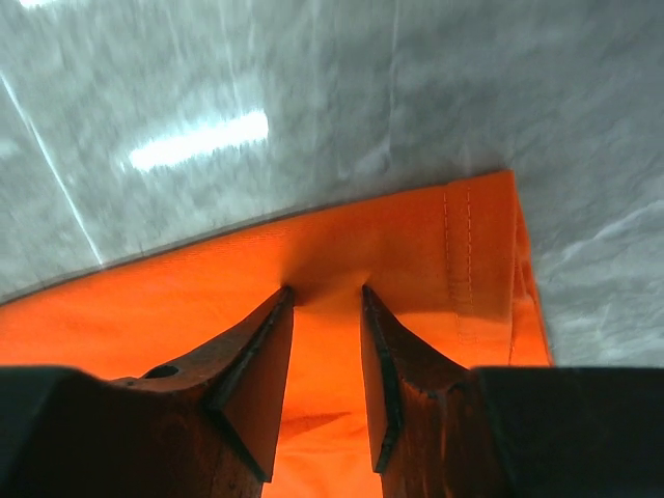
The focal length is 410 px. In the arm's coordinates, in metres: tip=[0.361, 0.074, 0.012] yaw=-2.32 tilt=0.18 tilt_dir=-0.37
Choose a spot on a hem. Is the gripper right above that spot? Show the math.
Hem: at (491, 245)
Spot straight below the gripper: (325, 297)
Offset right in the image ≈ 0.053 m
Offset up in the image ≈ 0.030 m
Image right, in the arm's axes = (cos(yaw), sin(yaw)) = (cos(-2.32), sin(-2.32)) = (-0.681, -0.732)
Image up, in the arm's axes = (-sin(yaw), cos(yaw)) = (0.732, -0.681)
Move = offset right × image right + offset up × image up = 0.053 × (-0.681, -0.732) + 0.030 × (0.732, -0.681) = (-0.014, -0.059) m
New position = tip + move = (0.361, 0.074) + (-0.014, -0.059) = (0.347, 0.015) m
Length of the move = √((-0.014)² + (-0.059)²) = 0.061 m
Lined up (within 0.02 m)? 0.061 ≥ 0.02, so no
